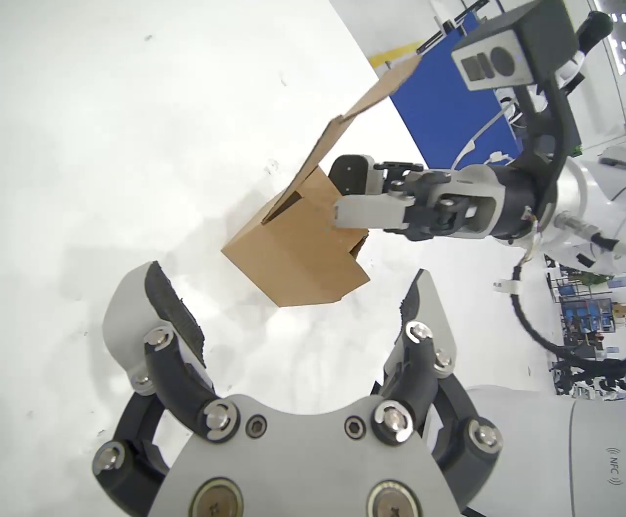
> nearer the camera? the carton at (x=297, y=259) or the surface at (x=404, y=220)
surface at (x=404, y=220)
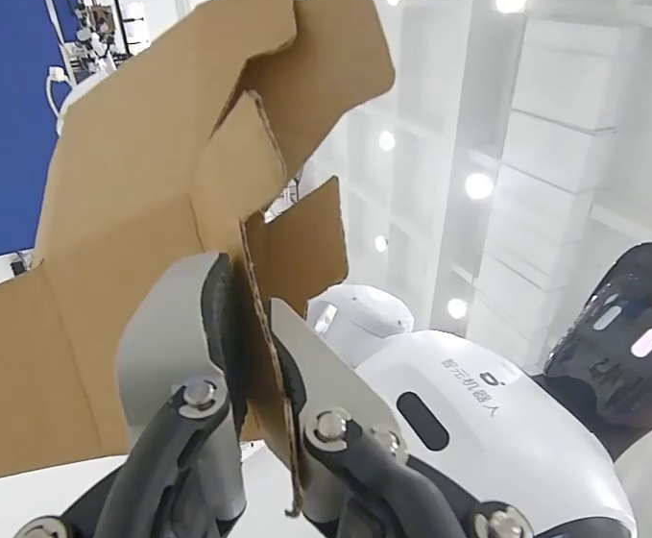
> nearer the camera? the surface at (x=182, y=272) or the surface at (x=643, y=184)
surface at (x=182, y=272)
